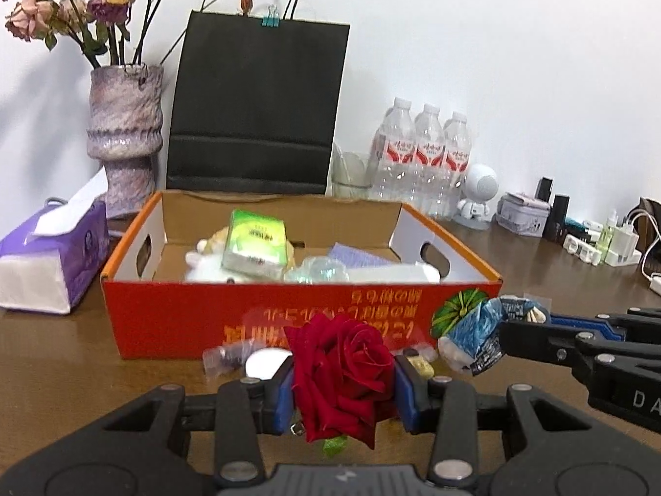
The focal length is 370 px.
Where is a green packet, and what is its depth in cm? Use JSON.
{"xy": [256, 245], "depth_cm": 29.1}
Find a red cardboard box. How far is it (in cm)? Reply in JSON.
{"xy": [160, 316], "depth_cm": 23.3}
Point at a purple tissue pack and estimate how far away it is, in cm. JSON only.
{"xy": [41, 273], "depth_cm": 24.2}
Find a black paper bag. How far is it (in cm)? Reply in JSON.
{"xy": [256, 101], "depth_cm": 49.5}
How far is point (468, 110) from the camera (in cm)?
69.3
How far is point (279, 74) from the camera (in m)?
0.485
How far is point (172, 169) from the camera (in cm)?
49.7
